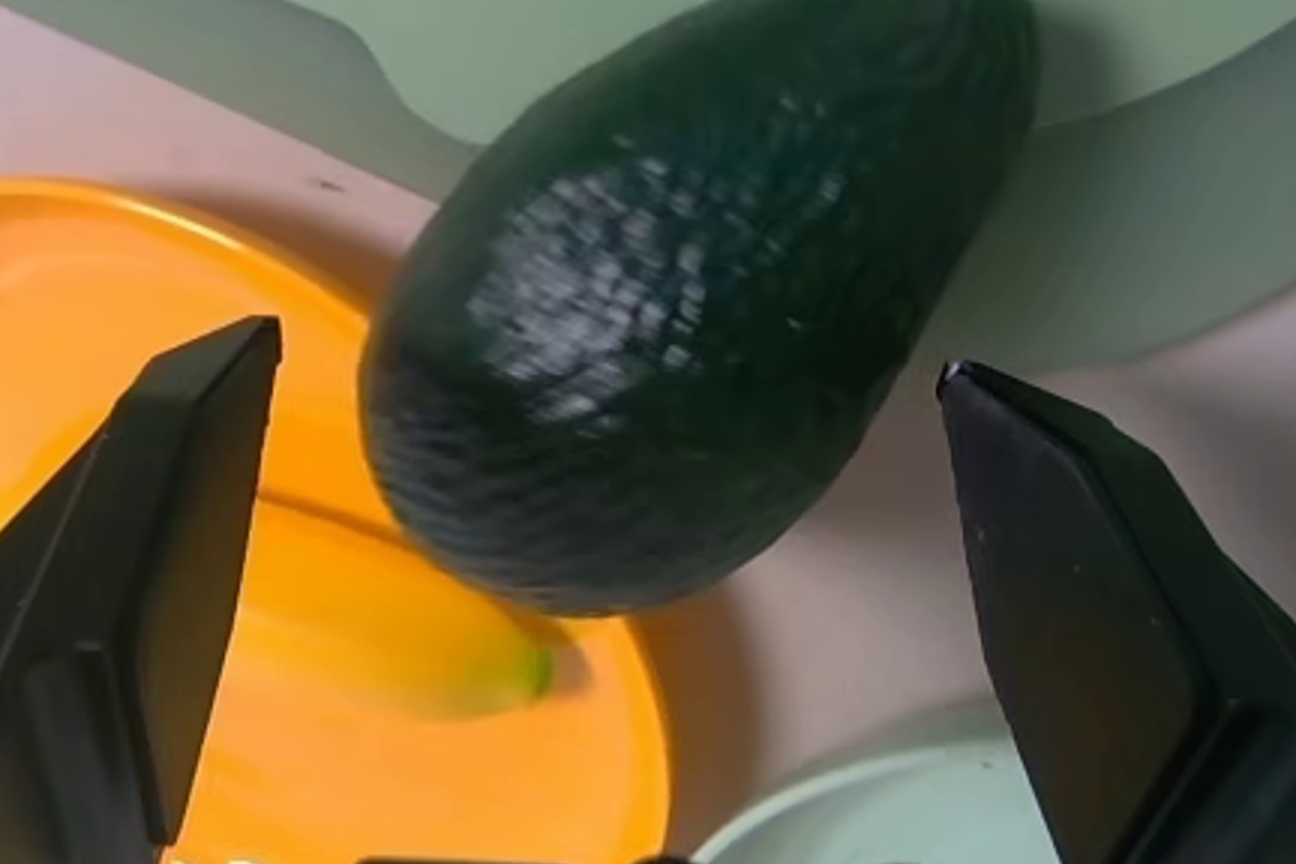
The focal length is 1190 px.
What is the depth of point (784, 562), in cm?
19.1
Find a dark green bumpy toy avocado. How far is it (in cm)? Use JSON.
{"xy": [712, 274], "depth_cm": 12.0}
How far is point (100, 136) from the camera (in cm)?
20.9
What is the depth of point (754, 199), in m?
0.119
